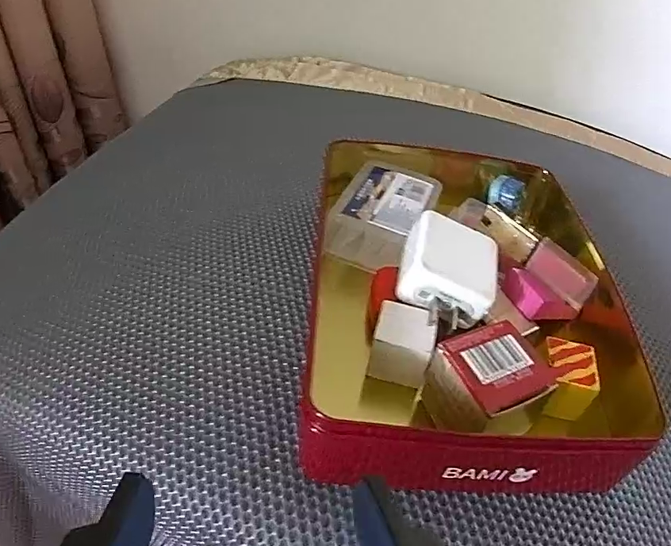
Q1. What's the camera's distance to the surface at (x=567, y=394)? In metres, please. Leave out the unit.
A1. 0.222

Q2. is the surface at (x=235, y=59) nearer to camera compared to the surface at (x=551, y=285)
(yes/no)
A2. No

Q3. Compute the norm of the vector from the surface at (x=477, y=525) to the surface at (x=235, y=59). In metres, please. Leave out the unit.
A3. 0.682

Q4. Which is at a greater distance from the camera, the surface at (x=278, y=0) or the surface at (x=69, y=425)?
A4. surface at (x=278, y=0)

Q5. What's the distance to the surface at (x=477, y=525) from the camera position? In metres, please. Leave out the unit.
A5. 0.195

